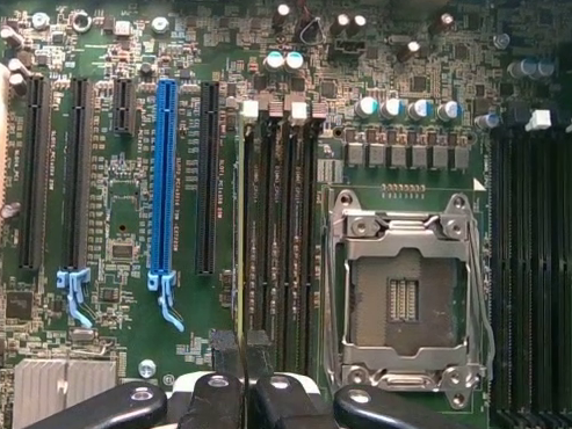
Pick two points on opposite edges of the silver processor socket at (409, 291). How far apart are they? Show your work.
Real span ≈ 8.4 cm
Edge pixels: (406, 390), (412, 212)
Span in the image = √((412 - 406)² + (390 - 212)²) = 178 px
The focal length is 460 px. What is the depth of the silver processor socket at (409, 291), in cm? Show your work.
Depth = focal length · real span / span in the image = 460 · 8.4 / 178 = 21.7 cm
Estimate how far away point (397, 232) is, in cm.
21.5
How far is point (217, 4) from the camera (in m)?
0.23
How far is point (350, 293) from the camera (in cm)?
21.7
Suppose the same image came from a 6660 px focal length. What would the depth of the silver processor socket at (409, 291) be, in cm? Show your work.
Depth = focal length · real span / span in the image = 6660 · 8.4 / 178 = 314.3 cm
